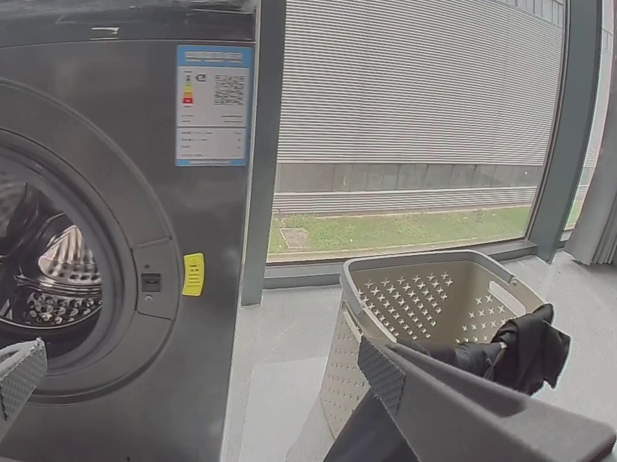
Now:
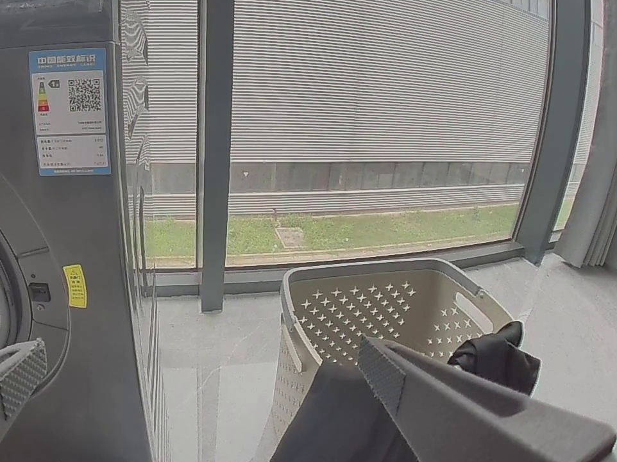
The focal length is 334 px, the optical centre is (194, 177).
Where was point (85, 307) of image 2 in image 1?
[199, 295]
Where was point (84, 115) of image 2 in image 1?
[227, 109]
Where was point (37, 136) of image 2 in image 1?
[178, 127]
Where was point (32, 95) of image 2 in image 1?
[177, 87]
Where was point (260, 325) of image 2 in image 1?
[299, 318]
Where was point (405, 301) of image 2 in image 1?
[443, 290]
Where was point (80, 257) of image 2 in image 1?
[202, 246]
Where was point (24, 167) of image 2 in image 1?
[158, 157]
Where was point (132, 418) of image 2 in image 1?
[215, 405]
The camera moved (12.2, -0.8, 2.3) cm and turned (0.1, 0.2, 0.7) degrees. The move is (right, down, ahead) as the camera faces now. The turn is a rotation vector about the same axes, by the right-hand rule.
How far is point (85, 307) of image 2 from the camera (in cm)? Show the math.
Same point in image 1: (199, 295)
Lens distortion: too large to triangulate
Estimated depth ≈ 33.9 cm
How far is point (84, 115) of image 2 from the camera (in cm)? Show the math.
Same point in image 1: (227, 109)
Lens distortion: small
With the camera's turn undone = (227, 109) rotated by (-0.1, -0.2, -0.7) degrees = (225, 109)
Parallax in x = 225 − 84 = 141 px
Pixels from centre = 225 − 194 = 31 px
Depth = (focal length × move right − pixels from centre × move ahead) ÷ parallax = (334 × 12.2 − 31 × 2.3) ÷ 141 = (4074.8 − 71.3) ÷ 141 = 4003.5 ÷ 141 = 28.4 cm
